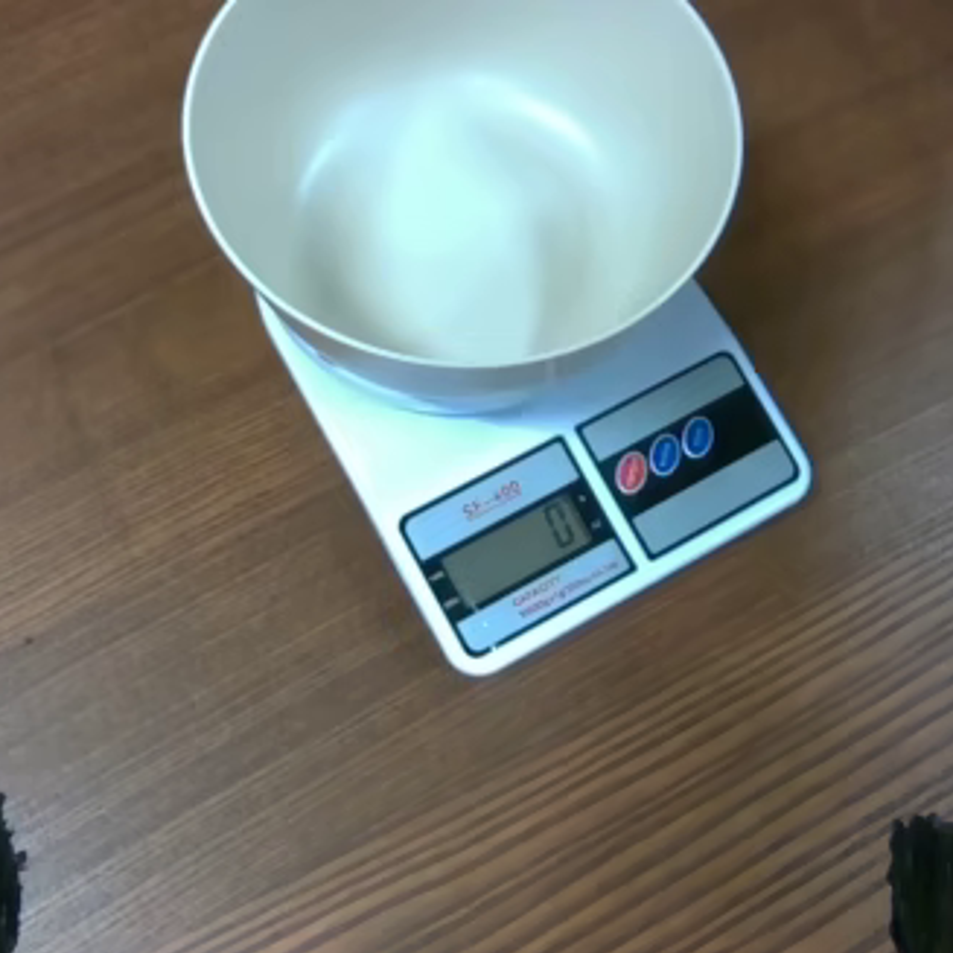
Q: After a 10 centimetres push forward along its pointing axis, is the end effector still shy of the scale @ 549,505? True or false?
A: true
Q: I need to center on the scale @ 549,505. Shift left or right?
A: right
